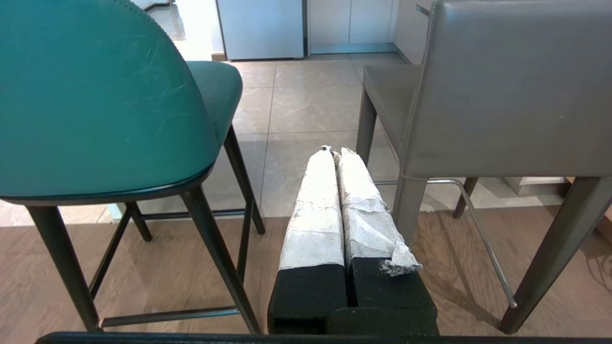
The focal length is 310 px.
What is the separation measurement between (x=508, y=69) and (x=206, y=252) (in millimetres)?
966

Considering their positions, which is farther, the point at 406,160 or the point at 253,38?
the point at 253,38

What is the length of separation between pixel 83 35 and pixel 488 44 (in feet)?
1.460

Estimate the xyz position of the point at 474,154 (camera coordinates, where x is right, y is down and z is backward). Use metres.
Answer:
(0.257, -0.036, -0.479)

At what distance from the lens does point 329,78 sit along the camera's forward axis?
2194 millimetres

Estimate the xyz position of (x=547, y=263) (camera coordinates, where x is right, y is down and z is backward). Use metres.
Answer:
(0.514, 0.185, -0.665)

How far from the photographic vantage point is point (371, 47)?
8.321 ft

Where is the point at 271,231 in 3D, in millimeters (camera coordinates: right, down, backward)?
(-132, 196, -1127)

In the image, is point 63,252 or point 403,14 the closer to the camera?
point 63,252

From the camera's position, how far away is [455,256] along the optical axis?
1025 millimetres

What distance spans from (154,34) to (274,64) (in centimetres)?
222.1

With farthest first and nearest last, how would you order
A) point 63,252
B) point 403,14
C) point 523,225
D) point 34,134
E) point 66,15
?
1. point 403,14
2. point 523,225
3. point 63,252
4. point 34,134
5. point 66,15

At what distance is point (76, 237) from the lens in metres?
1.108

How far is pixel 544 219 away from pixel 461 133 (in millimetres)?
973

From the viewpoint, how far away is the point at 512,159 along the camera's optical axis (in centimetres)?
48.7

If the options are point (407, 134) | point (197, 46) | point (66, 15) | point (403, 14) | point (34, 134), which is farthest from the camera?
point (197, 46)

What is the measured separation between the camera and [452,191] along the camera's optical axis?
49.87 inches

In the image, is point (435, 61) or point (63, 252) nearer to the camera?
point (435, 61)

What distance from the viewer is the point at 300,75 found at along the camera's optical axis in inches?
87.86

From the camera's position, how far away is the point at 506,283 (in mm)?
806

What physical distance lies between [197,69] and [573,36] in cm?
64.1

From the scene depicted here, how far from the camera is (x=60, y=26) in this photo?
28.9cm

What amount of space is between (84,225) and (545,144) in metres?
1.386
